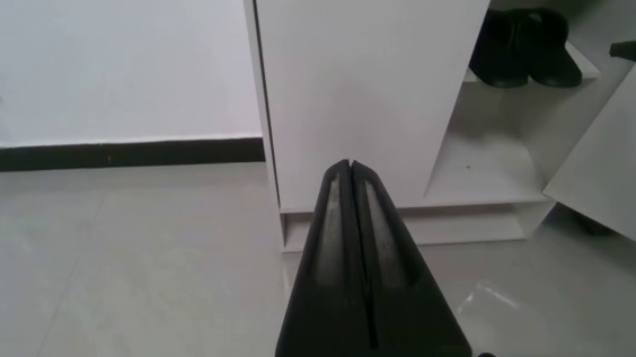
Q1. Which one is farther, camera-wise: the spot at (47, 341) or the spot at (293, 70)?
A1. the spot at (47, 341)

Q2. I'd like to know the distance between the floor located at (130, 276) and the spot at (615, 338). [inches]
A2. roughly 32.8 in

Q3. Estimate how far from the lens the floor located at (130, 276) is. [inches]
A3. roughly 25.6 in

